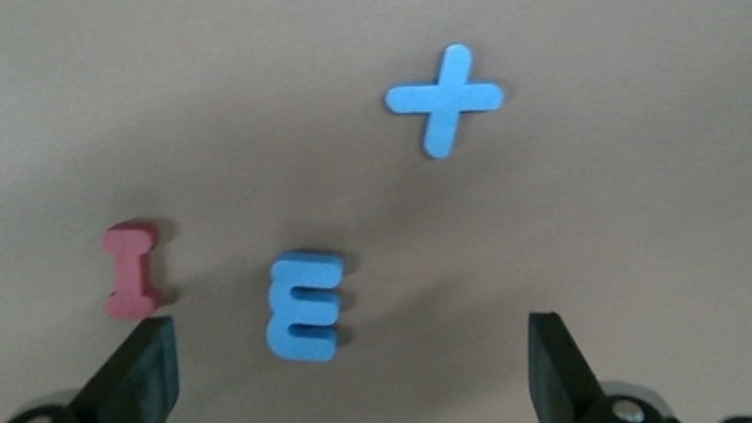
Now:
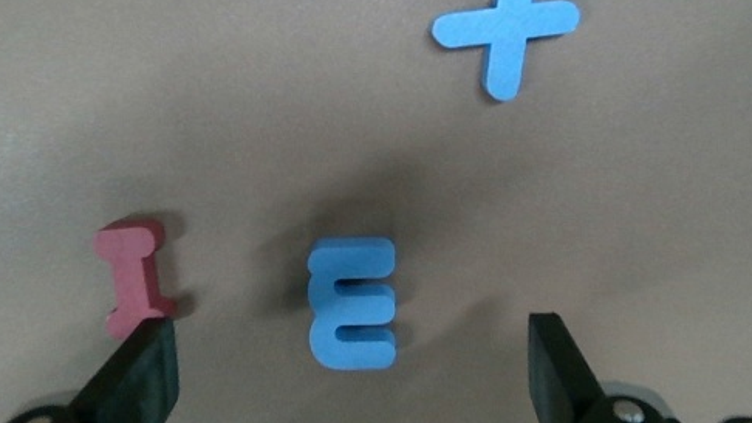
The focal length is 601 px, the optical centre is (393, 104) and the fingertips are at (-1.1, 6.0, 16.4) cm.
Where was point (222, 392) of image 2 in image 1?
[192, 370]
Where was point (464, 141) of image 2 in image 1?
[405, 186]
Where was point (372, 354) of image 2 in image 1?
[316, 348]
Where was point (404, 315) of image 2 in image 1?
[346, 319]
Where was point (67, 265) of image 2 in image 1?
[76, 255]
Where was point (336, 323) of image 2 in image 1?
[289, 321]
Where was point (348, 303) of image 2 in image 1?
[300, 306]
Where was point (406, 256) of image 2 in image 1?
[351, 272]
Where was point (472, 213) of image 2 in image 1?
[408, 242]
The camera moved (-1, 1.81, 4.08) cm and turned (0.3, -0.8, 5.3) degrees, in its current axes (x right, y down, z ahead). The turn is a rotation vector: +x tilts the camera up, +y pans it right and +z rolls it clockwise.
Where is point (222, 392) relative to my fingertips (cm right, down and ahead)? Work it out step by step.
Same point in image 1: (192, 370)
Lens distortion: small
Corrected for the turn = (192, 370) rotated by (-0.3, 0.8, -5.3) degrees = (226, 390)
Disparity in x = 226 - 222 = 4 px, too small to triangulate
Depth by eye ≈ 17.5 cm
Right of the camera ≈ -5.1 cm
Down from the camera ≈ 8.5 cm
Offset = (right, down, depth) - fingertips = (-5.1, 8.5, 17.5) - (-1.1, 6.0, 16.4) = (-4.0, 2.5, 1.1) cm
Would the fingertips close on that exact spot? no
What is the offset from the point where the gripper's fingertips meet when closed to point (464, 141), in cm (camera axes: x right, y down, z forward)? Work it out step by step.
Same point in image 1: (405, 186)
Lens distortion: small
Corrected for the turn = (405, 186) rotated by (-0.3, 0.8, -5.3) degrees = (421, 187)
Disparity in y = 187 - 141 = 46 px
Pixels from centre = 187 - 104 = 83 px
Depth = (focal length · move down - pixels from centre · move ahead) / disparity = (601 · 1.81 - 83 · 4.08) / 46 = (1087.81 - 338.64) / 46 = 749.17 / 46 = 16.3 cm
Right of the camera = (x - centre x) · depth / focal length = (464 - 393) · 16.3 / 601 = 1.9 cm
Down from the camera = (y - centre y) · depth / focal length = (141 - 104) · 16.3 / 601 = 1.0 cm
Offset = (right, down, depth) - fingertips = (1.9, 1.0, 16.3) - (-1.1, 6.0, 16.4) = (3.0, -5.0, -0.1) cm
Would the fingertips close on that exact spot? no
